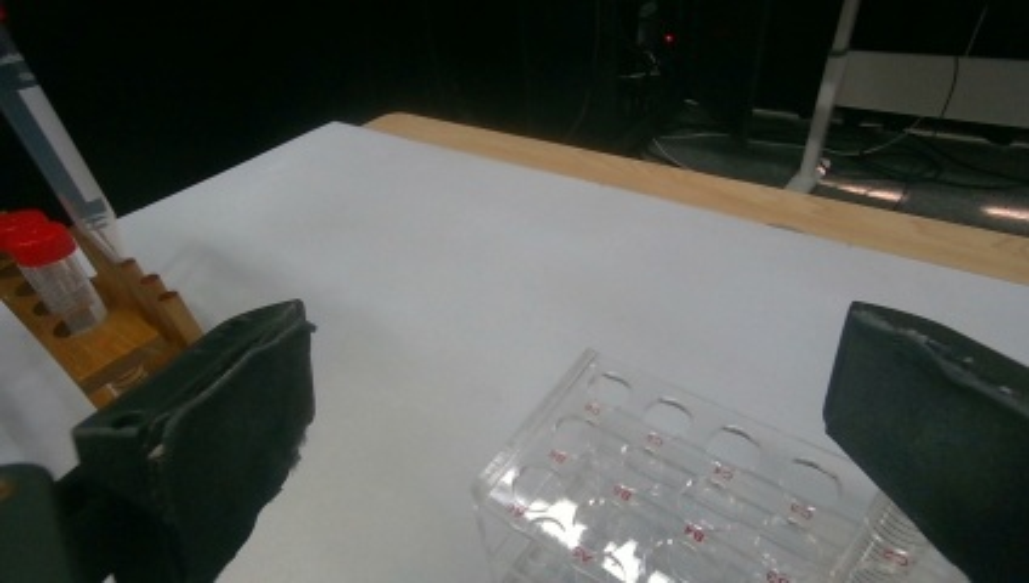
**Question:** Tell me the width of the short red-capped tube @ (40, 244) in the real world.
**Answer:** 0.023 metres or so.

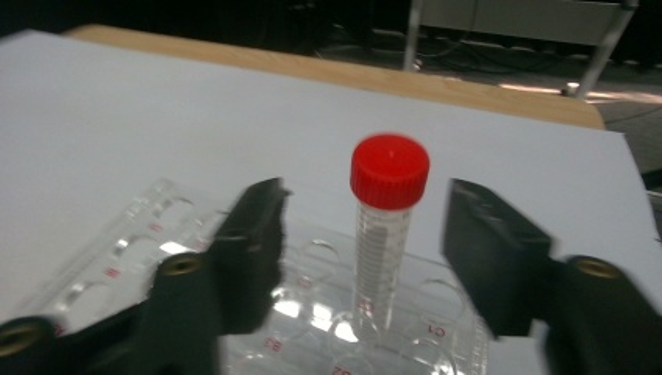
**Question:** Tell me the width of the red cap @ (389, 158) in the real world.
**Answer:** 0.019 metres or so.

